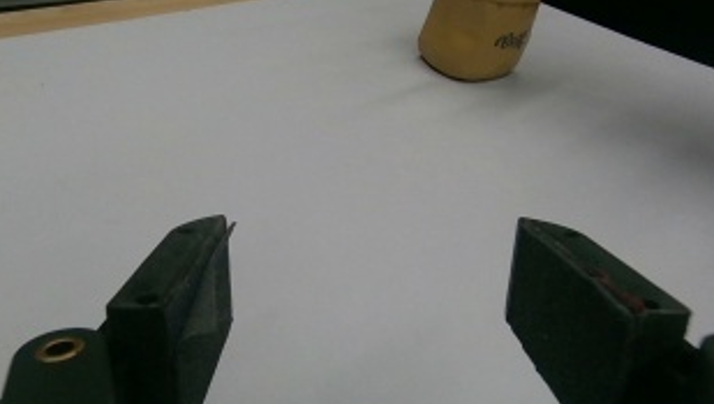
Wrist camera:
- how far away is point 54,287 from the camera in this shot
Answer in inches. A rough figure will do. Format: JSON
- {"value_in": 7}
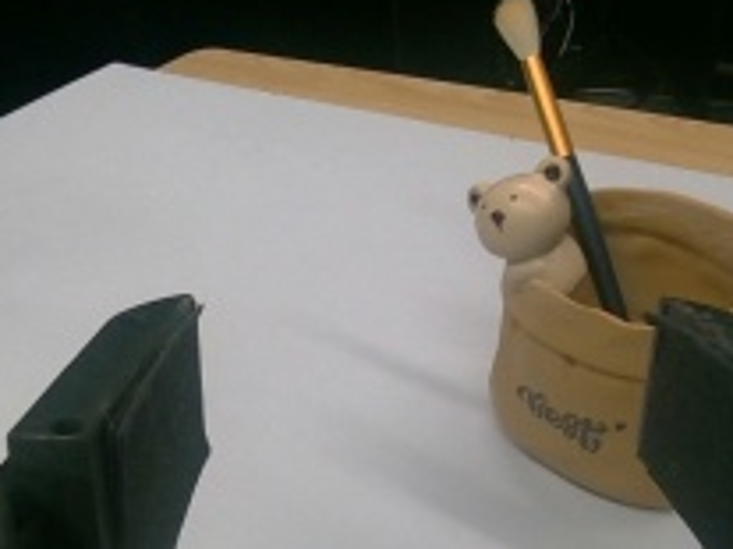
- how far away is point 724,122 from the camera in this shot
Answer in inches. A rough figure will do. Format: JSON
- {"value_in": 72}
